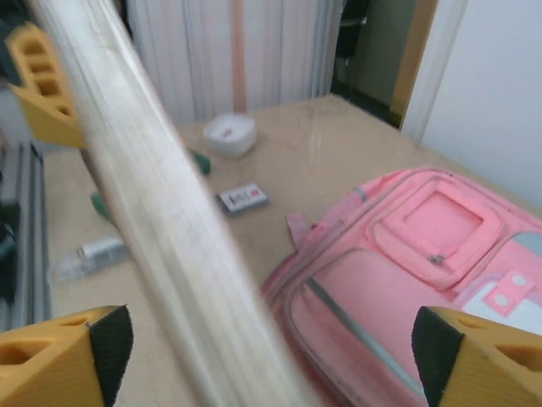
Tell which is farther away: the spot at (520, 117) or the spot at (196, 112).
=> The spot at (196, 112) sits farther back.
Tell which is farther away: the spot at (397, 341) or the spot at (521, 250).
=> The spot at (521, 250) sits farther back.
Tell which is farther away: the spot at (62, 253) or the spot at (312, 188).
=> The spot at (312, 188) sits farther back.
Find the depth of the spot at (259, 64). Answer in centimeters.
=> Maybe 83 cm.
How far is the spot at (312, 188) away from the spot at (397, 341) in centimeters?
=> I get 32 cm.
